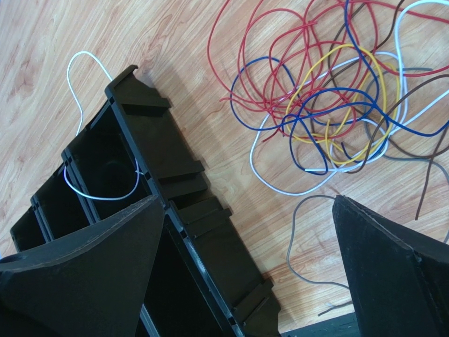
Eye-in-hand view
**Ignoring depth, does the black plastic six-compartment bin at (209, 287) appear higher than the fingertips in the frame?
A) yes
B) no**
B)

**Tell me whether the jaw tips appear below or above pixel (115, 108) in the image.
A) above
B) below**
B)

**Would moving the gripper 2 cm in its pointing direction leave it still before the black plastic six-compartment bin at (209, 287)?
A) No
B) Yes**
A)

